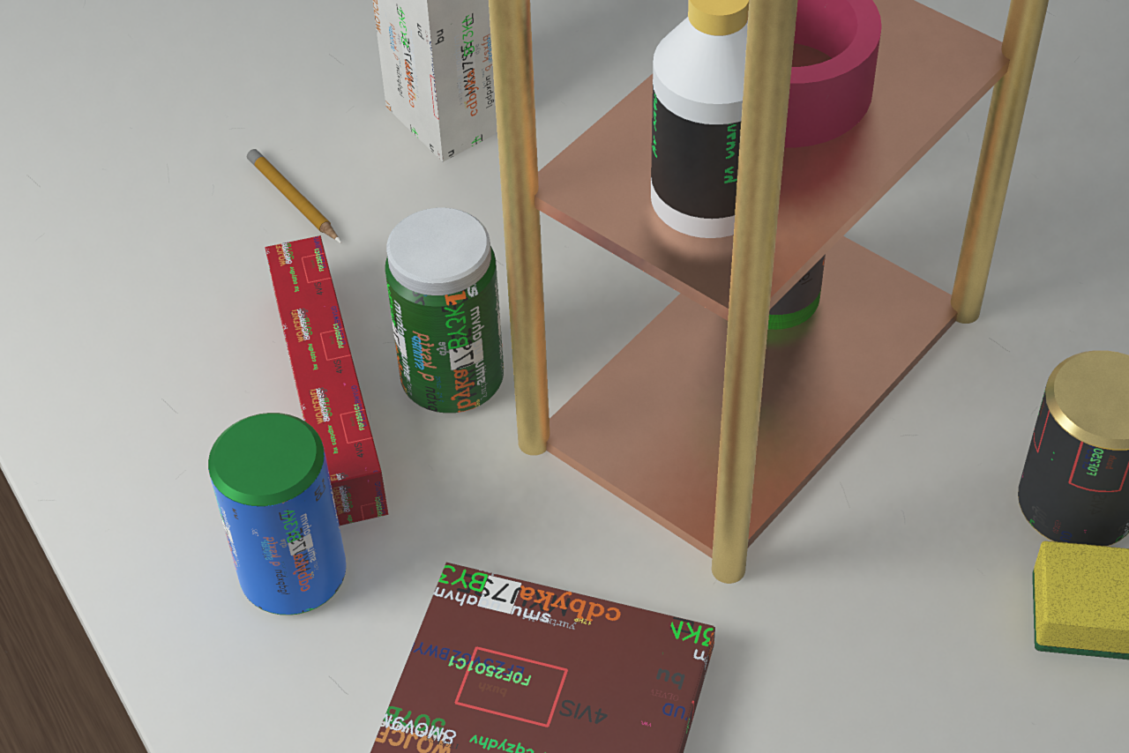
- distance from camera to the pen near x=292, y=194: 137.9 centimeters.
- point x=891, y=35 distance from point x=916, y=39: 1.5 centimeters.
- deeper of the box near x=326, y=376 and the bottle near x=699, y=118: The box.
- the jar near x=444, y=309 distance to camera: 117.5 centimeters.
